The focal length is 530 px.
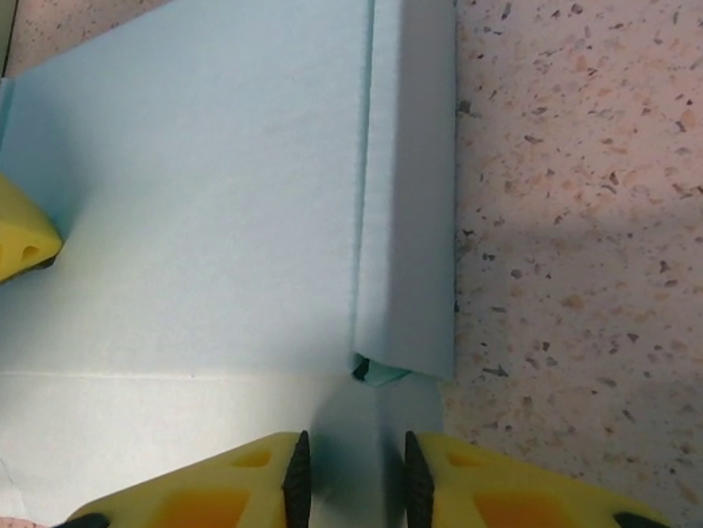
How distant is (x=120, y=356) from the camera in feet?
0.405

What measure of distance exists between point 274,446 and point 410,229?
48 mm

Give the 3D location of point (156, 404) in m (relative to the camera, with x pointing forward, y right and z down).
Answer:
(0.115, -0.043, 0.031)

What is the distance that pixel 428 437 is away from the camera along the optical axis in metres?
0.086

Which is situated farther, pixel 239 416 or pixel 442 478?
pixel 239 416

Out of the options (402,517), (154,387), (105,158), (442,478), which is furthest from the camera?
(105,158)

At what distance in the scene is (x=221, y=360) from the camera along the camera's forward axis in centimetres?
10.8

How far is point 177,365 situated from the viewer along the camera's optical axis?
0.374 ft

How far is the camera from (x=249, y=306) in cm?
10.8

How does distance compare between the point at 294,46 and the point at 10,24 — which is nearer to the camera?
the point at 294,46

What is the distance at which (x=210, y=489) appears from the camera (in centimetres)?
7.0

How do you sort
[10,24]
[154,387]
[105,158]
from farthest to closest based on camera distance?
1. [10,24]
2. [105,158]
3. [154,387]

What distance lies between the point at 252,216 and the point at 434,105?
0.163 ft

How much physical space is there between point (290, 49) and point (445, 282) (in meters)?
0.064

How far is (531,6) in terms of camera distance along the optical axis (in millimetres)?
136

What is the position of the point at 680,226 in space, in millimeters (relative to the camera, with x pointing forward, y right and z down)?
(107, 67, -8)

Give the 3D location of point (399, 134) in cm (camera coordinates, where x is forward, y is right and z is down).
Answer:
(10.3, 0.9, -2.5)

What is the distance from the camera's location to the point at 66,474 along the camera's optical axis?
0.127m

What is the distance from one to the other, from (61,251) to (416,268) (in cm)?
10.1

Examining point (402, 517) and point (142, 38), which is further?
point (142, 38)

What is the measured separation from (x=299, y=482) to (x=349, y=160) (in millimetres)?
59

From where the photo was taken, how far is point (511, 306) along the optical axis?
120 millimetres
